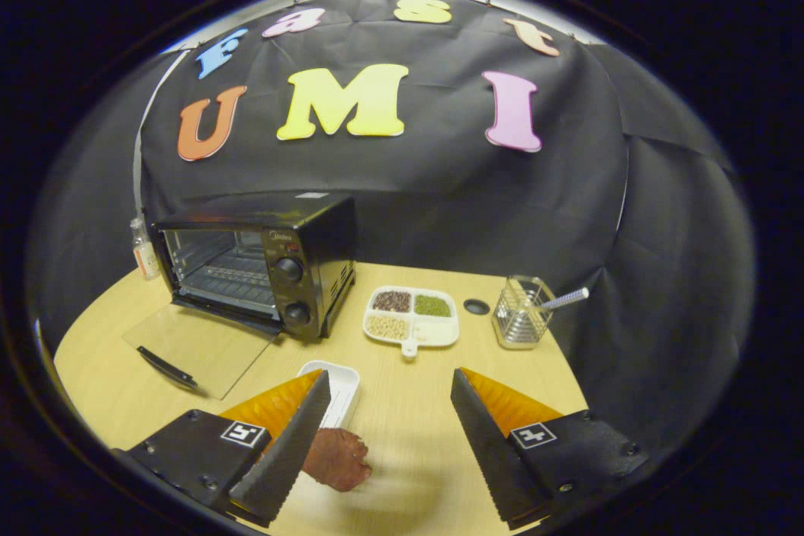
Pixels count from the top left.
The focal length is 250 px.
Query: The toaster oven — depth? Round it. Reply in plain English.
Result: That's 0.52m.
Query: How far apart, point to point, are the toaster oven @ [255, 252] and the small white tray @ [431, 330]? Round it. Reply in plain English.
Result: 0.45m or so.
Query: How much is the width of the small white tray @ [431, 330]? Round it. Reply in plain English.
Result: That'd be about 0.16m.
